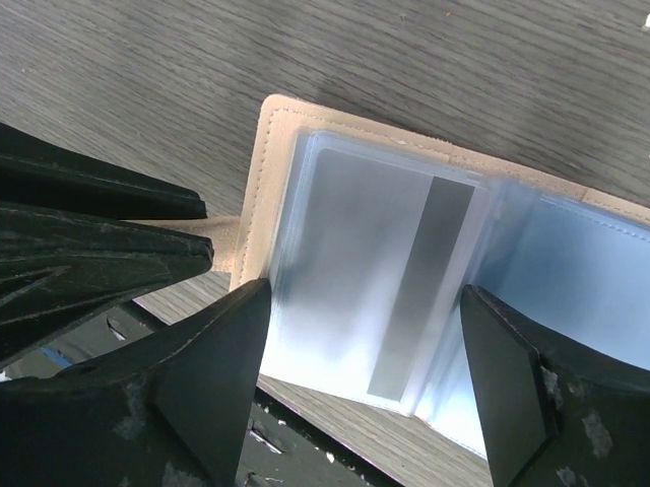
Distance from camera: which is greater, the spot at pixel x=437, y=230 or the spot at pixel x=119, y=466? -> spot at pixel x=437, y=230
Distance from camera: which is greater, the spot at pixel x=572, y=467 or the spot at pixel x=513, y=179? -> spot at pixel x=513, y=179
What's the distance from my viewpoint to the spot at pixel x=582, y=38? [millimeters] Leave out the unit. -> 116
distance from camera to the spot at pixel x=573, y=198? [millimeters] Leave out the unit. -> 126
If I'm looking through this camera, how far away is the spot at pixel x=476, y=238? [millimeters] Leave out the unit. -> 135
